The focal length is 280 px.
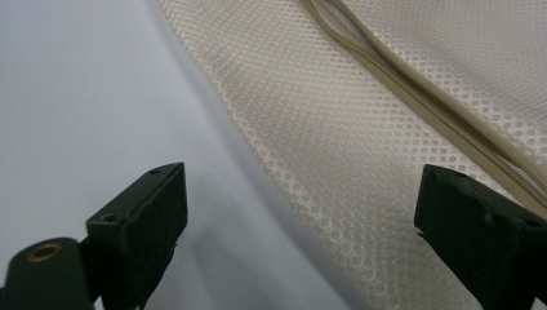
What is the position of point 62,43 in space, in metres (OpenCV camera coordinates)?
(-0.117, -0.062, 0.155)

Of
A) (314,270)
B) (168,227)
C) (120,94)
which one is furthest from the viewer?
(120,94)

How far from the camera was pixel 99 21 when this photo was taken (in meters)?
0.16

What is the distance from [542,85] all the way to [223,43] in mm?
171

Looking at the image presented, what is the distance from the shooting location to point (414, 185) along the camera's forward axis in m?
0.11

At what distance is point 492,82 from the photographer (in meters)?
0.14

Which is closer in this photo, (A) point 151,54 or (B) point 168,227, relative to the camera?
(B) point 168,227

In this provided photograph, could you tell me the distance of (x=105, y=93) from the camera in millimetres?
140

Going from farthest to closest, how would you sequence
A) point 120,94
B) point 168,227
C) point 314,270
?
point 120,94
point 314,270
point 168,227

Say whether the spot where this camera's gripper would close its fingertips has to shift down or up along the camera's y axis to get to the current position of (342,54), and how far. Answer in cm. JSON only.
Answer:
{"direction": "up", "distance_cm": 6.0}

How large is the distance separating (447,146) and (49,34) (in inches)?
8.50

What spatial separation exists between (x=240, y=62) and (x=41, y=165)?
0.10 meters

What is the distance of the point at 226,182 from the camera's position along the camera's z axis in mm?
120

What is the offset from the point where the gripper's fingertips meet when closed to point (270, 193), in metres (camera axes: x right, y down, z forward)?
(-0.010, 0.010, 0.006)

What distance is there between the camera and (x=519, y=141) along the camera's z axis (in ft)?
0.36

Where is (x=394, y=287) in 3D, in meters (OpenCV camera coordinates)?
(0.034, 0.038, 0.079)

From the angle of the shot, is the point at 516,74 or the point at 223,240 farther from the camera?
the point at 516,74

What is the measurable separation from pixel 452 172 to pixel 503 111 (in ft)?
0.20

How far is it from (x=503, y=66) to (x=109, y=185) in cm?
21.2

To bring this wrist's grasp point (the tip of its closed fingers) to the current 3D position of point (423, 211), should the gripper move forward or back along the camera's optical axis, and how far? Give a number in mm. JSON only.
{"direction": "back", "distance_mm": 29}

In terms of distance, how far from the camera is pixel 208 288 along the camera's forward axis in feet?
0.33

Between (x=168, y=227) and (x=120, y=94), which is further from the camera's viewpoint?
(x=120, y=94)

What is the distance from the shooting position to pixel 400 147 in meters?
0.12

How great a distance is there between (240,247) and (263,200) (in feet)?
0.07

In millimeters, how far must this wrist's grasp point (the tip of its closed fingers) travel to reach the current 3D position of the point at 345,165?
23

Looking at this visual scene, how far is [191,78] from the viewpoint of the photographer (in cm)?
14.6

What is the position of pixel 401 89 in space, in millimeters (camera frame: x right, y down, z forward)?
(63, -32, 136)
